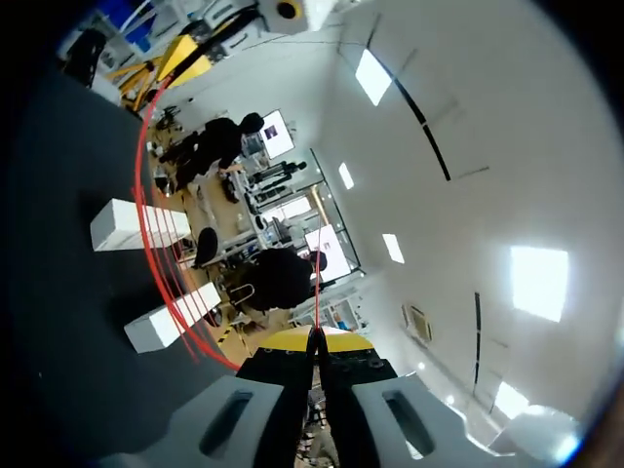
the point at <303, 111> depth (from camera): 3.72 metres.
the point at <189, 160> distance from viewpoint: 1.47 metres.
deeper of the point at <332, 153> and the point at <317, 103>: The point at <332, 153>.
